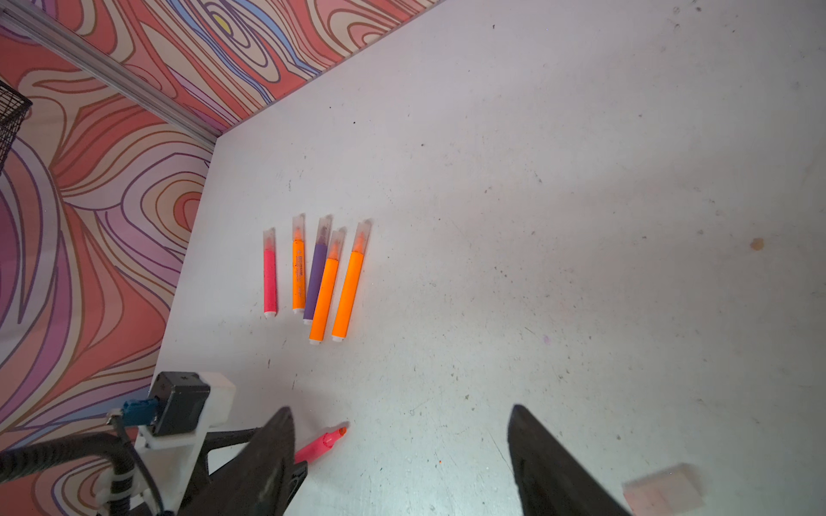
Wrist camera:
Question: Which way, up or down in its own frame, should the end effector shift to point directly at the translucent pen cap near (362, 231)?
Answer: down

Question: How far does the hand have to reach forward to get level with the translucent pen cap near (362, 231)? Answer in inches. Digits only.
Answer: 10.5

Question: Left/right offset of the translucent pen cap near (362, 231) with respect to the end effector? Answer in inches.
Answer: 1.5 left

